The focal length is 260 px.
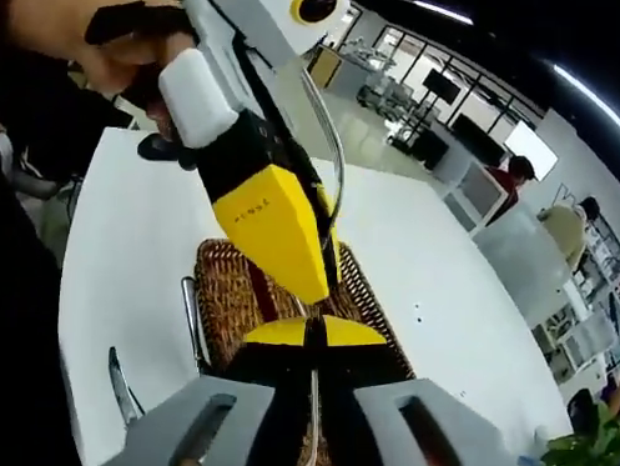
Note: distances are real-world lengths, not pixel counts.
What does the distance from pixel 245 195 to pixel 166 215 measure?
1.177ft

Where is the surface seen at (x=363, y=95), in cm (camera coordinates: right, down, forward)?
(117.6, -295.1, 506.9)

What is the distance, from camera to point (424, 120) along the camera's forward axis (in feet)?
14.396

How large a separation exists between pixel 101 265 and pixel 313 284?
33.1 centimetres

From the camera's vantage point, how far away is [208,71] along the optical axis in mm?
73

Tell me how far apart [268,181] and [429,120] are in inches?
208.37

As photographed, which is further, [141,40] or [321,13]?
[321,13]

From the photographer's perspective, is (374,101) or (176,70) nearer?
(176,70)

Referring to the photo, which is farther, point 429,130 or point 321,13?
point 429,130

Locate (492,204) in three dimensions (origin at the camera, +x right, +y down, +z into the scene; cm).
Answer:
(135.7, -17.0, 161.8)

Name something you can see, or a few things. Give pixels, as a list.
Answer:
- knife (122, 389)

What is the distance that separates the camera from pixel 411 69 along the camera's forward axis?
485.6 cm

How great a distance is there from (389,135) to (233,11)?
4.998 metres

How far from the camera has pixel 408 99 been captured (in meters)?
4.958

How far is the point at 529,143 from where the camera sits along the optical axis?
1.982 m

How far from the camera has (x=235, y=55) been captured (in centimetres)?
9.4

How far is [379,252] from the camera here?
577 mm

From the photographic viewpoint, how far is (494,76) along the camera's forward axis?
12.921ft
